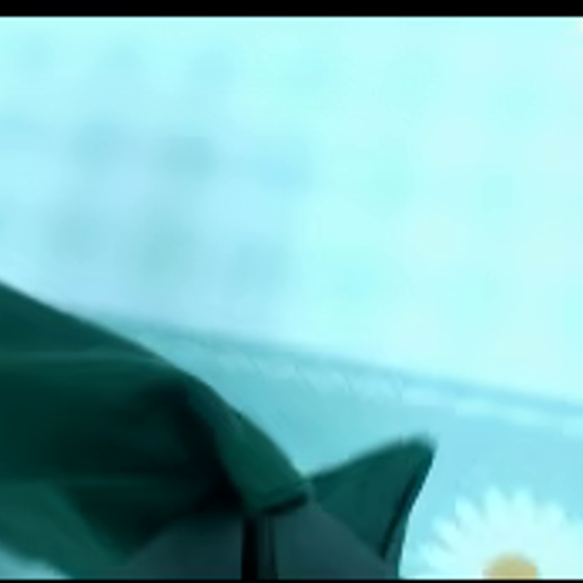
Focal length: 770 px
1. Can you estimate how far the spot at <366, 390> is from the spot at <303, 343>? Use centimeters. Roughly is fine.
6 cm
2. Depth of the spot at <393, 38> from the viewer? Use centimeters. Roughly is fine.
63 cm
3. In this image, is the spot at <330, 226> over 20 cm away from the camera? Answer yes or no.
yes
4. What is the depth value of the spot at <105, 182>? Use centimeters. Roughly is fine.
62 cm
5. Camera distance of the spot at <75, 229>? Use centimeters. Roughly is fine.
61 cm
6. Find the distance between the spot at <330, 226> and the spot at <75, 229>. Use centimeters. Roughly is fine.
20 cm
